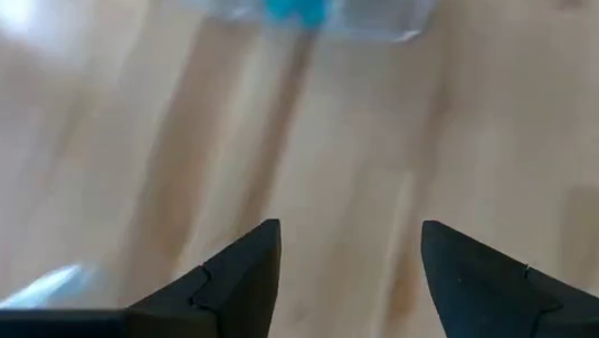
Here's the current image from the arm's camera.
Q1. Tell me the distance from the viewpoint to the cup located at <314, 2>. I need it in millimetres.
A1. 244 millimetres

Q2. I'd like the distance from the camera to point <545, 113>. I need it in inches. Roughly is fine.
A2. 9 inches

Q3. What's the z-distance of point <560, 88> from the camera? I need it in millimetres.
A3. 236 millimetres

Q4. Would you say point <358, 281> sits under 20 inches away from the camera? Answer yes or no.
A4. yes

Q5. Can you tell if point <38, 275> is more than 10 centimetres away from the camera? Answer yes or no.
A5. yes

